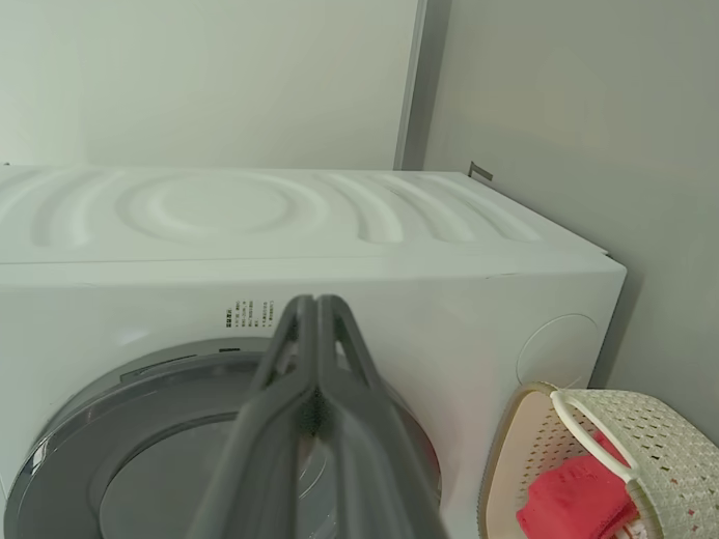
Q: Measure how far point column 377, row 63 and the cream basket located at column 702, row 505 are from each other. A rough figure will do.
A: 81 cm
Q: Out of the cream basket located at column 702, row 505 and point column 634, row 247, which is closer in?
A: The cream basket located at column 702, row 505
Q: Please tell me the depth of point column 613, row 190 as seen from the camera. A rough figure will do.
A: 55 cm
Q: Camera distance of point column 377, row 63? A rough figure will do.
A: 94 cm
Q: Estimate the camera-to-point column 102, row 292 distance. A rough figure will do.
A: 37 cm
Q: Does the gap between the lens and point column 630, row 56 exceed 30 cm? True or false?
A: True
